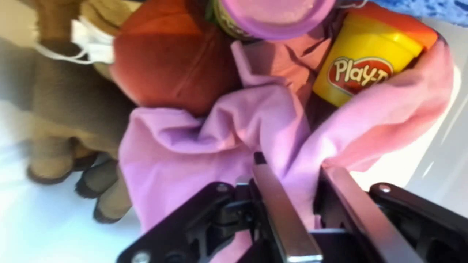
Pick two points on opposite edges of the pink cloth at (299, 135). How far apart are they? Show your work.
Real size ≈ 16.4 cm
Opposite edges: (123, 138), (422, 133)
Size in the image = √((422 - 123)² + (138 - 133)²) = 299 px
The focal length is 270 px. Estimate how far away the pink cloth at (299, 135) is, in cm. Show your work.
Depth = focal length · real size / size in the image = 270 · 16.4 / 299 = 14.8 cm
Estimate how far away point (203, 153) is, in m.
0.147
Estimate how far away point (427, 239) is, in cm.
10.3
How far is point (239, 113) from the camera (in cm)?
13.6
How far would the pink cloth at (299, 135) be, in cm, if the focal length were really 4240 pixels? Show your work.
Depth = focal length · real size / size in the image = 4240 · 16.4 / 299 = 232.6 cm
